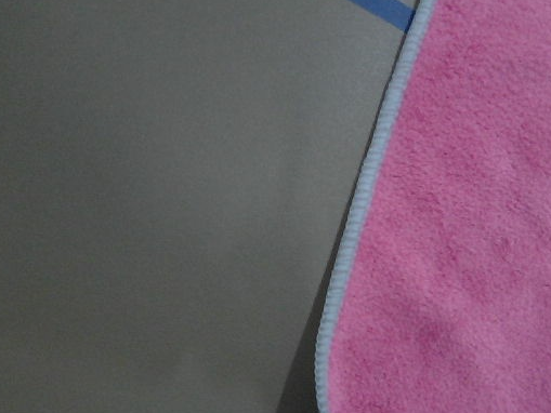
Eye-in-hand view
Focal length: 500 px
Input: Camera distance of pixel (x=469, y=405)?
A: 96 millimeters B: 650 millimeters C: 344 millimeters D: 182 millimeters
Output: D: 182 millimeters
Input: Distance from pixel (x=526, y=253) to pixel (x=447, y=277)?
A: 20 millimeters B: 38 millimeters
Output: B: 38 millimeters
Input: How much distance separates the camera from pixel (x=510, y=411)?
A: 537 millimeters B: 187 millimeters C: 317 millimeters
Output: B: 187 millimeters
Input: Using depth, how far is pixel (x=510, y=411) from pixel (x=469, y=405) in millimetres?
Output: 20 millimeters
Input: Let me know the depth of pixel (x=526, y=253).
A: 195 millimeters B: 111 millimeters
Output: A: 195 millimeters
